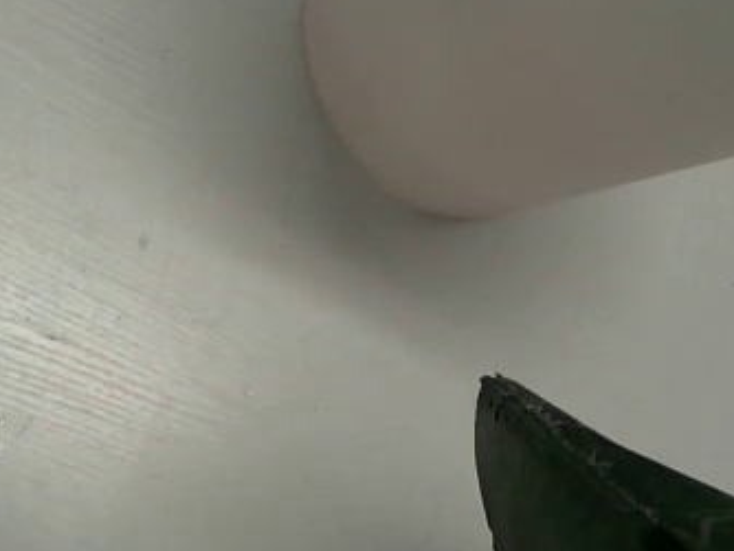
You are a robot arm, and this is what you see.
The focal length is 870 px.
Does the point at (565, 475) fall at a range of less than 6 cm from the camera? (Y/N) N
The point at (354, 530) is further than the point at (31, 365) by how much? ~6 cm
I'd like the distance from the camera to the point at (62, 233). ~31 cm
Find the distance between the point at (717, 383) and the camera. ~50 cm
